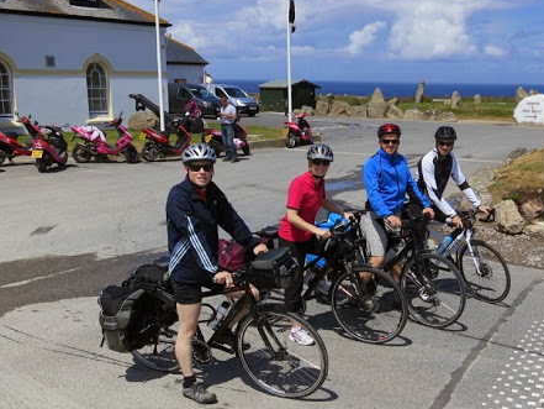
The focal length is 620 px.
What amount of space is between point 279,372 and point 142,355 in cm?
122

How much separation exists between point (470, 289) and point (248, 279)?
3.29 m

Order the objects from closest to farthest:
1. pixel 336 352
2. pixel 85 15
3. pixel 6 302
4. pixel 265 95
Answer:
pixel 336 352 < pixel 6 302 < pixel 85 15 < pixel 265 95

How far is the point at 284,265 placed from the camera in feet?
15.9

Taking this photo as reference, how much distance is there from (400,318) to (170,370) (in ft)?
6.90

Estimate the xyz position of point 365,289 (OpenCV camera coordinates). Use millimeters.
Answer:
(877, 795, 5805)

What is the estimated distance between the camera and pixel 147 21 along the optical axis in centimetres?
2674

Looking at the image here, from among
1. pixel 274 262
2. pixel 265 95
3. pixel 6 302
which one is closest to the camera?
pixel 274 262

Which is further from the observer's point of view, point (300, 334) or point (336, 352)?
point (336, 352)

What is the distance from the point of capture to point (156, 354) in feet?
17.5

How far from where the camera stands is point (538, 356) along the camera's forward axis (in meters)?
5.41

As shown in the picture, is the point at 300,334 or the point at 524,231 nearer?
the point at 300,334

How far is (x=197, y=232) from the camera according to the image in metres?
4.49

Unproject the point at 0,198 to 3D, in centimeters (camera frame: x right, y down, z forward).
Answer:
(-529, -12, 1237)

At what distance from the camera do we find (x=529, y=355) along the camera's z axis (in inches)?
214

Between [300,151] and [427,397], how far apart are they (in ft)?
54.8

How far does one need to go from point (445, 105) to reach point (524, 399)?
47.3 m

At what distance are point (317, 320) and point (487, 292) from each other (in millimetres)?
2016

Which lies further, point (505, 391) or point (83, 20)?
point (83, 20)

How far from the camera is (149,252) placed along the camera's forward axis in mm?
8682

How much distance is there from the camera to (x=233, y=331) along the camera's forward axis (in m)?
4.97

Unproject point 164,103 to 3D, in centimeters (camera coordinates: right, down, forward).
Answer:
(-497, -470, 2914)

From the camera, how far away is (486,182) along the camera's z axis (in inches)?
517
